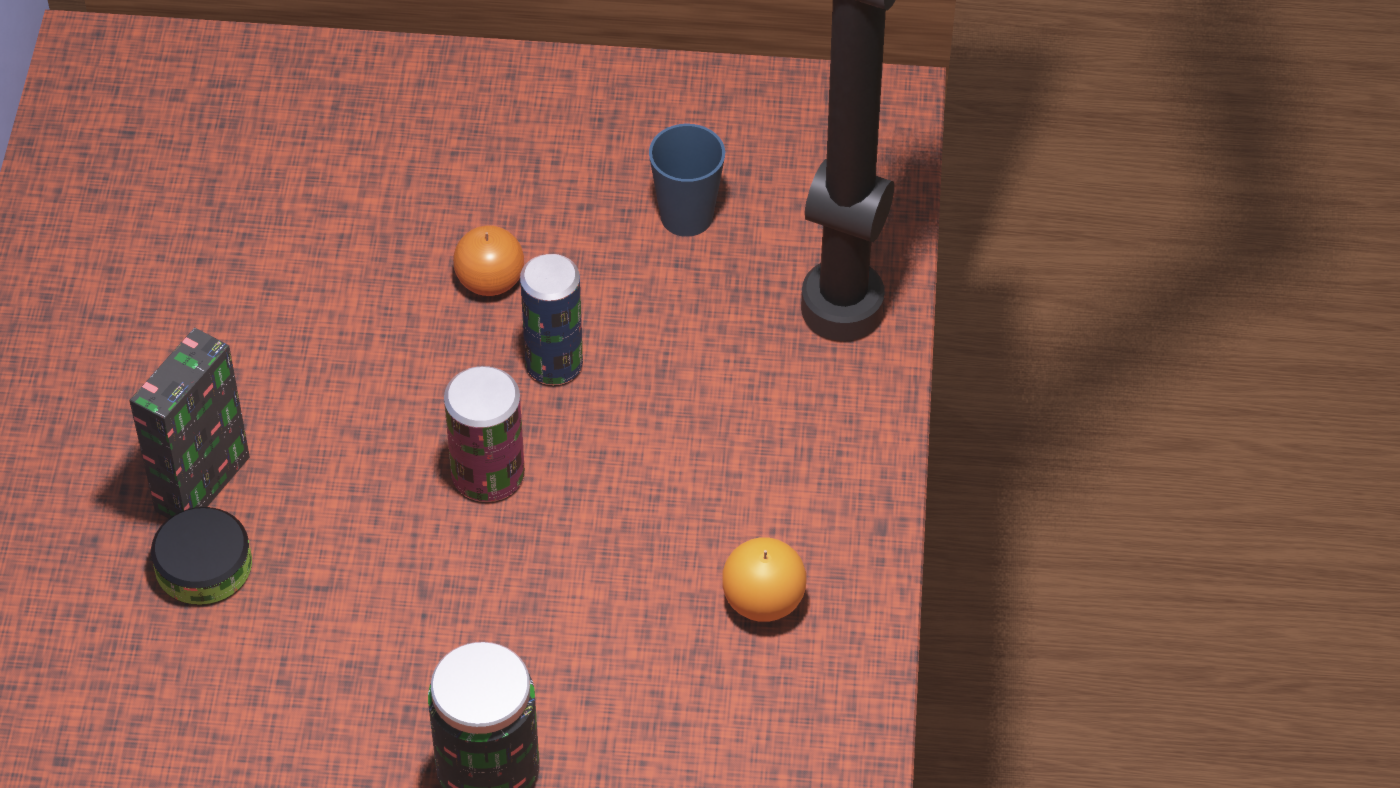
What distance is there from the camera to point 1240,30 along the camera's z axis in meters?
4.251

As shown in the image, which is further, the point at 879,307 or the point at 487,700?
the point at 879,307

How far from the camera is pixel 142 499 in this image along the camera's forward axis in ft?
9.320

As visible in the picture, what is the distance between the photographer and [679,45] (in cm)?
341.4

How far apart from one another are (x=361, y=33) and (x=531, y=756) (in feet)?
2.897

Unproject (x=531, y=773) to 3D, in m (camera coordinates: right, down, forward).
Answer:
(-0.140, 0.316, 2.645)

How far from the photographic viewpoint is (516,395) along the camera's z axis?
276.2cm

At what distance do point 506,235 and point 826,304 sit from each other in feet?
0.997

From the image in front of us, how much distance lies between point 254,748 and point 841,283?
68.1 centimetres

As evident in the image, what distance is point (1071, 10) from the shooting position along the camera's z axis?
4.271 metres

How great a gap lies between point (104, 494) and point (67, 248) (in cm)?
29.0

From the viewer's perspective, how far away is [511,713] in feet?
8.371

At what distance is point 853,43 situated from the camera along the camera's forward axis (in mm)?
2635

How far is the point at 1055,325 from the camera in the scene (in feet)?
12.967

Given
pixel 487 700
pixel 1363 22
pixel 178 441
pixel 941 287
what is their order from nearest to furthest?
pixel 487 700
pixel 178 441
pixel 941 287
pixel 1363 22

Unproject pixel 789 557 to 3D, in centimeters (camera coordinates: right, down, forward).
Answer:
(7.7, 14.1, 273.4)

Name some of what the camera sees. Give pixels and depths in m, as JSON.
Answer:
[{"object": "can", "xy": [552, 319], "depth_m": 2.836}, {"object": "cup", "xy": [686, 176], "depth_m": 3.031}]

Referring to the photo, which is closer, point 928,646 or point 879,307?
point 879,307
